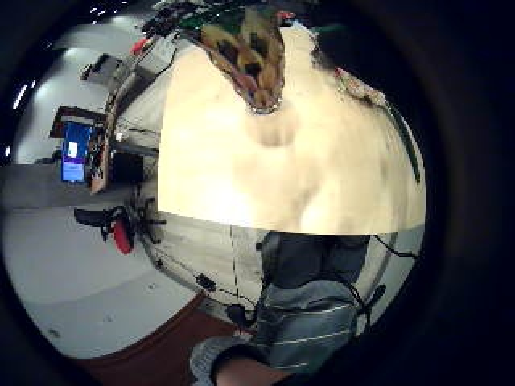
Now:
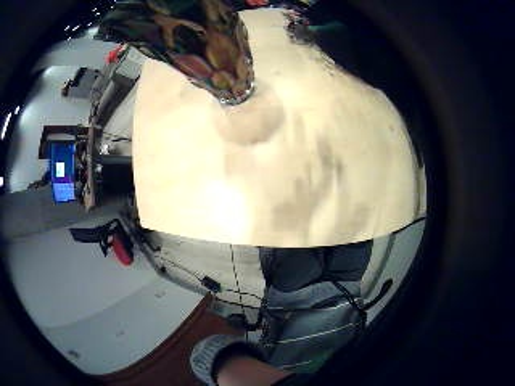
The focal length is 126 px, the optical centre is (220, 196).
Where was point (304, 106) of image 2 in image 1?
[317, 124]
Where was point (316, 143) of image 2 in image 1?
[323, 154]
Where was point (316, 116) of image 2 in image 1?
[325, 132]
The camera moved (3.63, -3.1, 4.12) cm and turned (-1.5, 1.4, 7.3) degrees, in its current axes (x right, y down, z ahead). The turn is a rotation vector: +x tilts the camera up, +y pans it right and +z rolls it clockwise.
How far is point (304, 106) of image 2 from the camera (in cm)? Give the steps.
Same point in image 1: (317, 124)
Lens distortion: too large to triangulate
Estimated depth ~ 14.3 cm
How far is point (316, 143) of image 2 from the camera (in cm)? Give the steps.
Same point in image 1: (323, 154)
Lens distortion: too large to triangulate
Estimated depth ~ 14.8 cm
